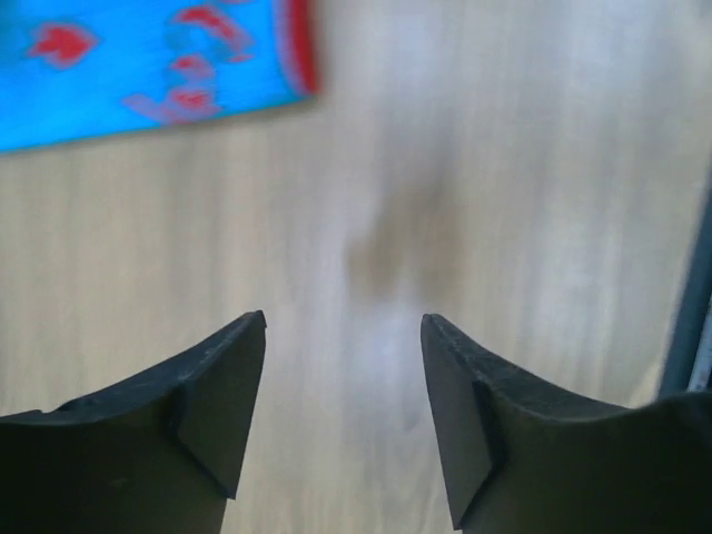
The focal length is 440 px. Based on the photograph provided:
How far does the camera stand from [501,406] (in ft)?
0.234

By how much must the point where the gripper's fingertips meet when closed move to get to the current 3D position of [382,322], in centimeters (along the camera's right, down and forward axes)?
(1.7, 0.8, 6.7)

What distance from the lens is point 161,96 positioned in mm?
210

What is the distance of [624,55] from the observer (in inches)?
6.61

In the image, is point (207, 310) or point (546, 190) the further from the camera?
point (207, 310)

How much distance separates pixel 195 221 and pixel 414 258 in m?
0.118

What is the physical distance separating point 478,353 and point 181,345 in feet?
0.648

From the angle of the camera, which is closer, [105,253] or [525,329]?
[525,329]

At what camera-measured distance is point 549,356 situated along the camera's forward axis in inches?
7.88

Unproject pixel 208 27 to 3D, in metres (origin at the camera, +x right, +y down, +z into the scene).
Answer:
(-0.068, -0.111, 0.195)

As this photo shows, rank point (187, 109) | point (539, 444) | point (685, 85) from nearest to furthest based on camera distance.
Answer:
point (539, 444)
point (685, 85)
point (187, 109)

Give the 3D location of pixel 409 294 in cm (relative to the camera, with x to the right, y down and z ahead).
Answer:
(2.4, 1.0, 21.0)

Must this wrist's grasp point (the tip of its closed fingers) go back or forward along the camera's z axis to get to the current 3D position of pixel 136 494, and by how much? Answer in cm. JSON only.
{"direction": "back", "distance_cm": 8.3}

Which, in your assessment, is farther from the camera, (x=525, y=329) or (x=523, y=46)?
(x=525, y=329)

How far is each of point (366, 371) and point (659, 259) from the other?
0.141 metres

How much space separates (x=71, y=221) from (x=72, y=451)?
244mm

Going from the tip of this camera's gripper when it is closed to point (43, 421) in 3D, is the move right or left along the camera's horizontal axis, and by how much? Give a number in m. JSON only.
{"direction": "left", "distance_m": 0.037}

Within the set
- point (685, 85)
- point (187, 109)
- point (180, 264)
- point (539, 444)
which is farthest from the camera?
point (180, 264)

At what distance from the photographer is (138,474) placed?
6.7 centimetres

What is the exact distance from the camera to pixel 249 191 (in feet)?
0.720

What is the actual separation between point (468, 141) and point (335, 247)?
7.9 centimetres

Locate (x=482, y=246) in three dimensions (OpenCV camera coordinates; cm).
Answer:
(5.6, -1.2, 19.7)

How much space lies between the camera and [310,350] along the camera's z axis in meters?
0.230

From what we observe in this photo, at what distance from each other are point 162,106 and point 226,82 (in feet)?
0.123

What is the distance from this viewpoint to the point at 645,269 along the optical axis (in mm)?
182

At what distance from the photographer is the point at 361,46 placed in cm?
19.1

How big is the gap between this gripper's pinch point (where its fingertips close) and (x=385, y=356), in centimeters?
7.8
